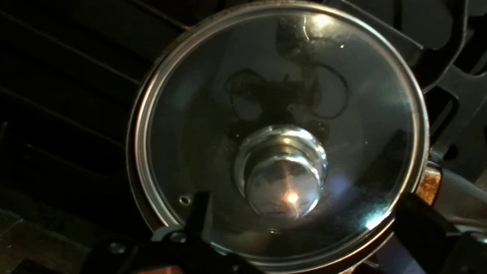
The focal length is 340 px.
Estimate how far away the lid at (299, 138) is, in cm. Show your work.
True size ~ 17.5 cm
Edge pixels: (152, 72), (411, 190)
Size in the image = sqrt((411 - 152)**2 + (190 - 72)**2) = 285 px
Depth = focal length * true size / size in the image = 340 * 17.5 / 285 = 20.9 cm
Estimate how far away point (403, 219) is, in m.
0.151
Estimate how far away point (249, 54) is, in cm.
20.4
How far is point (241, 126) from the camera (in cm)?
21.8
